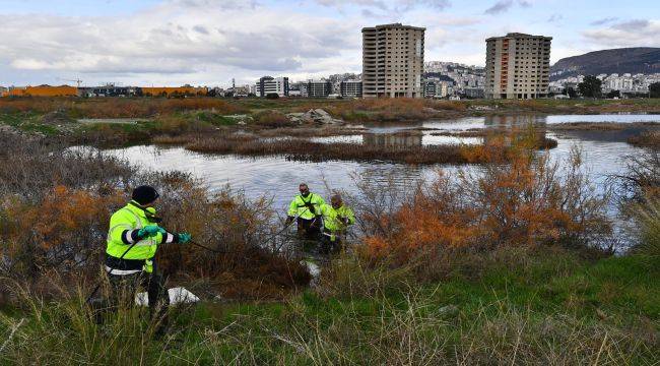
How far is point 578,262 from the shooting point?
28.7 feet

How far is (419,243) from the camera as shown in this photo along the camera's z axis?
29.1 feet

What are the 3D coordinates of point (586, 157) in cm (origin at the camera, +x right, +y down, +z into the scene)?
(1356, -137, 2752)

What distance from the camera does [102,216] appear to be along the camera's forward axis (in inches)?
388

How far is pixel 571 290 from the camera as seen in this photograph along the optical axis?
23.0ft

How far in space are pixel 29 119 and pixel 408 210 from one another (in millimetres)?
41883

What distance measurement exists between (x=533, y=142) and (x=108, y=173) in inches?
524

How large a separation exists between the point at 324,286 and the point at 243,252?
8.46 feet

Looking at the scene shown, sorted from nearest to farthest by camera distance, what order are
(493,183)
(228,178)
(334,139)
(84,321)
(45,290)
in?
(84,321)
(45,290)
(493,183)
(228,178)
(334,139)

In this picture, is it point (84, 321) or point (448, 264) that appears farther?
point (448, 264)

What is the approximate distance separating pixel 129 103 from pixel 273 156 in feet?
120

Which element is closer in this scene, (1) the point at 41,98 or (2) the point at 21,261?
(2) the point at 21,261

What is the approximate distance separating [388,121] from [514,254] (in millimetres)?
56803

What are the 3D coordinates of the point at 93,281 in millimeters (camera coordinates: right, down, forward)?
(-3635, 1509, 8008)

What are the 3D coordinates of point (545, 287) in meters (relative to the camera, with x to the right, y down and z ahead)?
(2.96, 1.43, 7.12)

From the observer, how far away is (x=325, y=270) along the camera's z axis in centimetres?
859

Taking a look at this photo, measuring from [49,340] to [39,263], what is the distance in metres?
5.20

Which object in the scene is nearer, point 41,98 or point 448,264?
point 448,264

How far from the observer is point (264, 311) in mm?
6176

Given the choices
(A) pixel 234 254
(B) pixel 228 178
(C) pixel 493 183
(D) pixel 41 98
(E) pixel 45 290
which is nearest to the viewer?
(E) pixel 45 290

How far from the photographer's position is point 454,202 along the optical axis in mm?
11555

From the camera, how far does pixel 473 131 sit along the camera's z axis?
45.8 meters

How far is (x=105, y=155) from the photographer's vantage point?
27.1 meters
